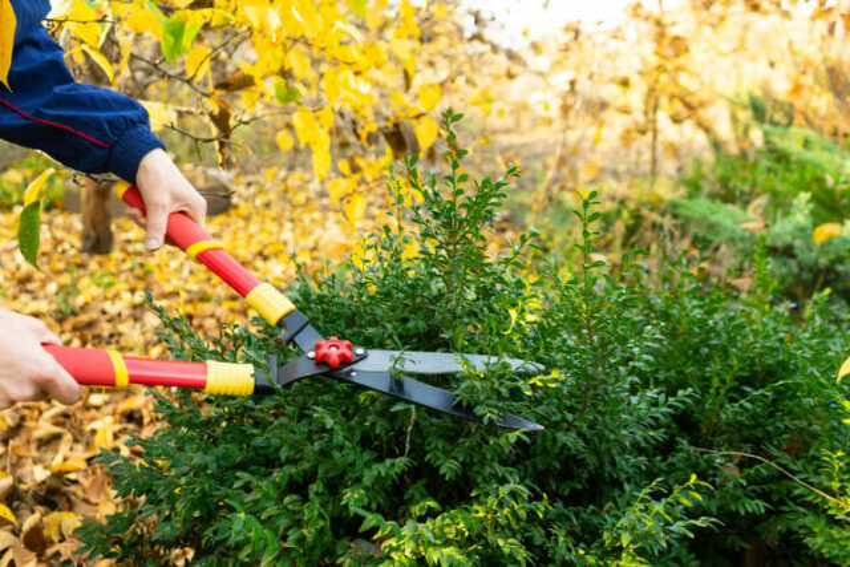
[request] From this vantage point, how far off is the hedge shears? In cm, please. Roughly is fine. Leave out the unit.
[reply] 100
[request] Depth to the dark blue fabric cuff, please. In cm, please. Roughly is fine. Leave out the unit.
[reply] 105
[request] How far does the camera sit from the metal blade seen at (424,396)? In cm, please. Roughly is fine. Leave out the unit.
[reply] 90
[request] the depth at the red handle seen at (150,372)? In cm, please. Roughly is fine. Leave out the unit.
[reply] 88
[request] In this picture, how far from the camera is the point at (234,416)? In cm, please. Roughly is fine. Leave out the unit.
[reply] 100
